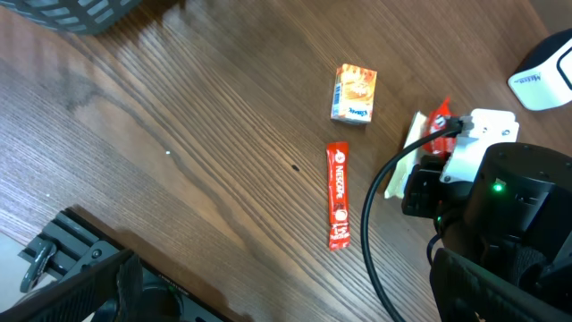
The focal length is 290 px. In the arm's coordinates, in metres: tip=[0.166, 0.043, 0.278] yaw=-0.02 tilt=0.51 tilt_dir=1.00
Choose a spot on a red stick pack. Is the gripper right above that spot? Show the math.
Red stick pack: pixel (338, 148)
Going straight down, the gripper lands at: (221, 180)
Offset right in the image ≈ 0.162 m
Offset up in the image ≈ 0.044 m
Image right, in the arm's axes = (cos(yaw), sin(yaw)) = (cos(-0.02), sin(-0.02)) = (1.000, -0.020)
Image up, in the arm's axes = (-sin(yaw), cos(yaw)) = (0.020, 1.000)
Move = offset right * image right + offset up * image up = 0.162 * (1.000, -0.020) + 0.044 * (0.020, 1.000) = (0.163, 0.041) m
Goal = tip + move = (0.166, 0.043) + (0.163, 0.041) = (0.329, 0.084) m
Distance to move = sqrt(0.163^2 + 0.041^2) = 0.168 m
Lined up (within 0.02 m)? 0.168 >= 0.02, so no
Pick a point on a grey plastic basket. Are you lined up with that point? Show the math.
Grey plastic basket: pixel (84, 17)
Going straight down, the gripper lands at: (221, 180)
Offset right in the image ≈ -0.132 m
Offset up in the image ≈ 0.161 m
Image right, in the arm's axes = (cos(yaw), sin(yaw)) = (cos(-0.02), sin(-0.02)) = (1.000, -0.020)
Image up, in the arm's axes = (-sin(yaw), cos(yaw)) = (0.020, 1.000)
Move = offset right * image right + offset up * image up = -0.132 * (1.000, -0.020) + 0.161 * (0.020, 1.000) = (-0.129, 0.164) m
Goal = tip + move = (0.166, 0.043) + (-0.129, 0.164) = (0.037, 0.207) m
Distance to move = sqrt((-0.129)^2 + 0.164^2) = 0.209 m
Lined up (within 0.02 m)? 0.209 >= 0.02, so no
